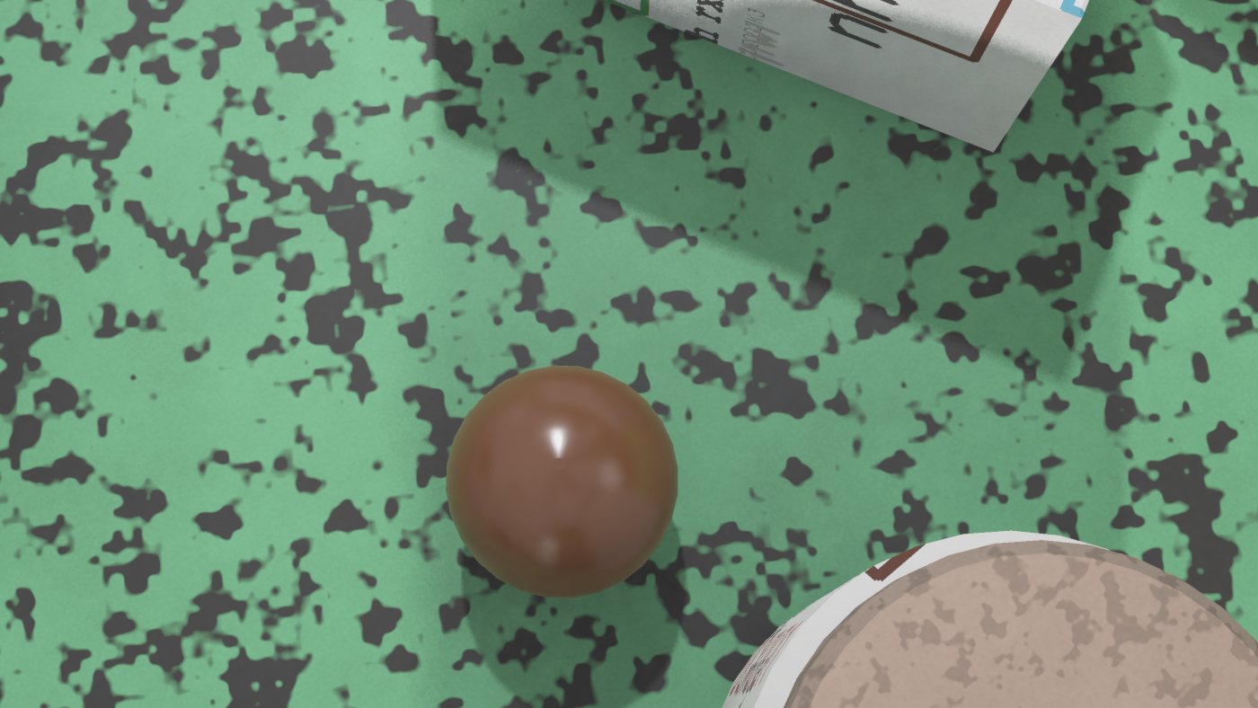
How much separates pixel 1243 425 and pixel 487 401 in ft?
0.50

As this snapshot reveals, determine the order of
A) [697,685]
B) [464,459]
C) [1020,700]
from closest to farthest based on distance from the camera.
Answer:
[1020,700] → [464,459] → [697,685]

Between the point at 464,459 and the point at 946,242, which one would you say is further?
the point at 946,242

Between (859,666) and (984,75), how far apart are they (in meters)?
0.14

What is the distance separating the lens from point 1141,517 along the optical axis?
1.115 ft

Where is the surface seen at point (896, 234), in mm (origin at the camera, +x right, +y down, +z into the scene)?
(54, -24, 351)

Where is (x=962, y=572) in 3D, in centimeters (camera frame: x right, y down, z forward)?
(4.5, 2.9, 23.0)

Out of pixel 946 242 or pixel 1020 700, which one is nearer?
pixel 1020 700

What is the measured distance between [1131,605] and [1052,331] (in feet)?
0.41

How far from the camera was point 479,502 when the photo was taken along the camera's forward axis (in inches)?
11.92

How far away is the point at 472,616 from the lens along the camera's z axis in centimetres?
33.5

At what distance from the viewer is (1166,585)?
0.23 meters

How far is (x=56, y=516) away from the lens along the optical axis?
338 mm

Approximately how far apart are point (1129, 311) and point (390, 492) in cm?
15.2

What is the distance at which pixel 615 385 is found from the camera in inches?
12.28

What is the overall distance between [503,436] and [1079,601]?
0.11 meters

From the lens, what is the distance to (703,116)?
1.170 feet

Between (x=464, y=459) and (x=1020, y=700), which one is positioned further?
(x=464, y=459)

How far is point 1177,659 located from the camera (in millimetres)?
228

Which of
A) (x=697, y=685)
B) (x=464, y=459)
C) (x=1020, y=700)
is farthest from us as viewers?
(x=697, y=685)

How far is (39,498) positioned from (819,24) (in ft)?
0.58

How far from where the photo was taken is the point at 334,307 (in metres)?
0.35

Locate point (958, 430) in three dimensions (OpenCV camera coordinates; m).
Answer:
(0.065, 0.015, 0.343)
